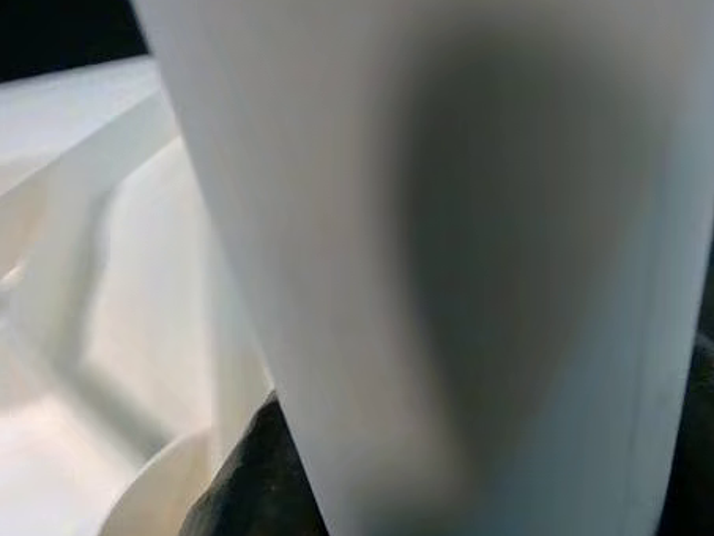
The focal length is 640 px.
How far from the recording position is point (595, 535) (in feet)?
0.181

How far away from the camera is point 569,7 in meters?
0.041

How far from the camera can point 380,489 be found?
0.183ft

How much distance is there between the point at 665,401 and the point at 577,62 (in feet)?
0.103

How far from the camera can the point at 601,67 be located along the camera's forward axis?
43 millimetres

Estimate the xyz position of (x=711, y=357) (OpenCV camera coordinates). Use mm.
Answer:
(39, 10, 66)

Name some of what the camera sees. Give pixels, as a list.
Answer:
- tube (445, 229)

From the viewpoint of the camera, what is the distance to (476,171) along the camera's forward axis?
4.5 cm

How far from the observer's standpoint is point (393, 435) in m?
0.053

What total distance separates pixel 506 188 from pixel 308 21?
0.018 m

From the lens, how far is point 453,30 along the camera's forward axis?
42 mm

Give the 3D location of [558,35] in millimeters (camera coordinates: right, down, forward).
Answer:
(14, -16, 42)

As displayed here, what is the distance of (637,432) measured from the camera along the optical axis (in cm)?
5.3
